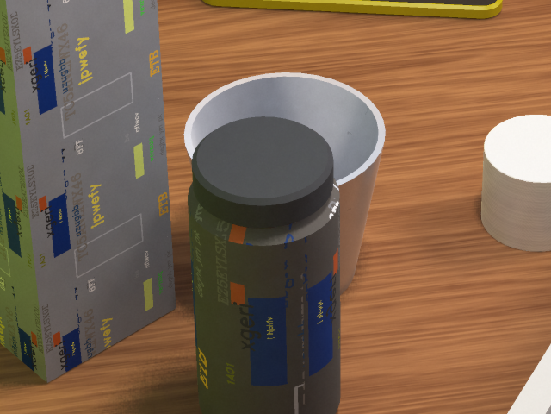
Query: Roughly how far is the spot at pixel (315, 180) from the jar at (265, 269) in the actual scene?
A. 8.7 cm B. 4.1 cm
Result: B. 4.1 cm
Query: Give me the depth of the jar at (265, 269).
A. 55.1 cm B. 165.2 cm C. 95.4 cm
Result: C. 95.4 cm
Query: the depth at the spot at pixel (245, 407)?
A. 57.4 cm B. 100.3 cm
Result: B. 100.3 cm
